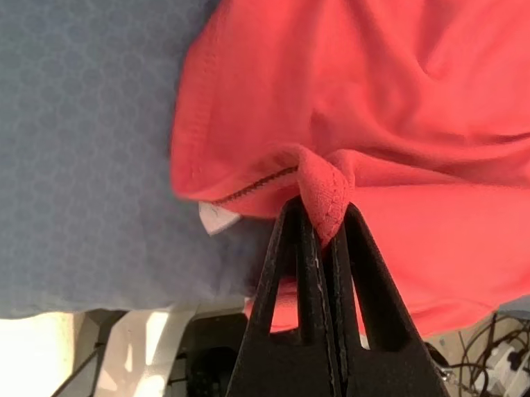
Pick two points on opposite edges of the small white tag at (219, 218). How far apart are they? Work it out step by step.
Physical span ≈ 1.8 cm
Endpoints: (200, 218), (240, 218)
Span in the image = 240 - 200 = 40 px
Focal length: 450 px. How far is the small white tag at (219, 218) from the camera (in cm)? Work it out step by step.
Depth = focal length · physical span / span in the image = 450 · 1.8 / 40 = 20.2 cm
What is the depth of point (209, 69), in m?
0.167
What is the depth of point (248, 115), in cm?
18.3
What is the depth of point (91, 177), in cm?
17.3
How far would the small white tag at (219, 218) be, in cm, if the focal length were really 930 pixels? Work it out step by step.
Depth = focal length · physical span / span in the image = 930 · 1.8 / 40 = 41.9 cm
